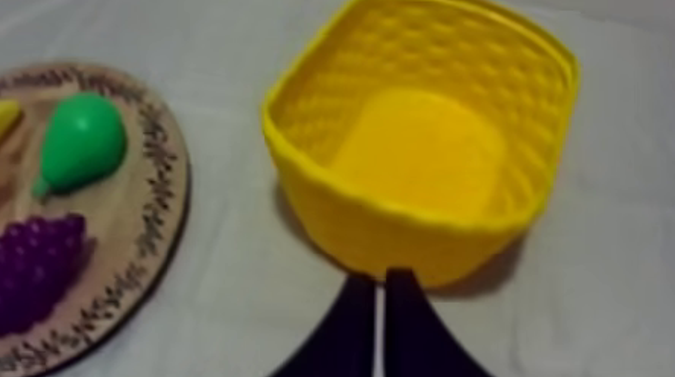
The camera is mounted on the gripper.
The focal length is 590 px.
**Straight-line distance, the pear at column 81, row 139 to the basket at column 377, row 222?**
Approximately 23.8 cm

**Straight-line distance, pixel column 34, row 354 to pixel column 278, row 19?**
Approximately 38.8 cm

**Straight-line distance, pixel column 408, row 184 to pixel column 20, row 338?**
Approximately 31.2 cm

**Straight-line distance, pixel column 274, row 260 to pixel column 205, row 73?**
Approximately 20.2 cm

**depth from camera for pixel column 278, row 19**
Approximately 57.4 cm

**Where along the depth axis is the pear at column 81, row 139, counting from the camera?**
Approximately 41.3 cm

